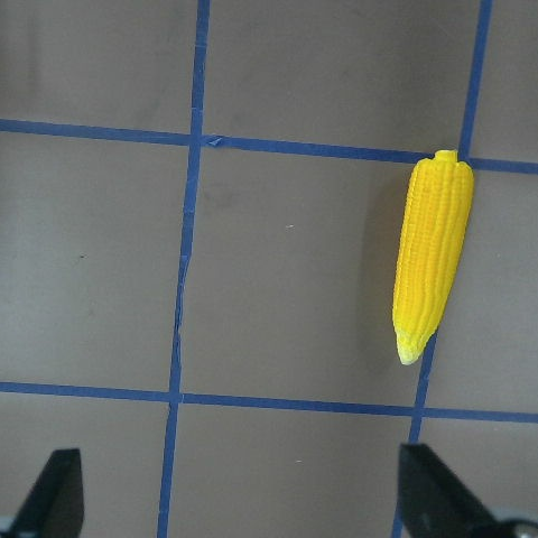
the yellow corn width, estimated ... 0.047 meters
max dimension of the yellow corn ... 0.188 meters
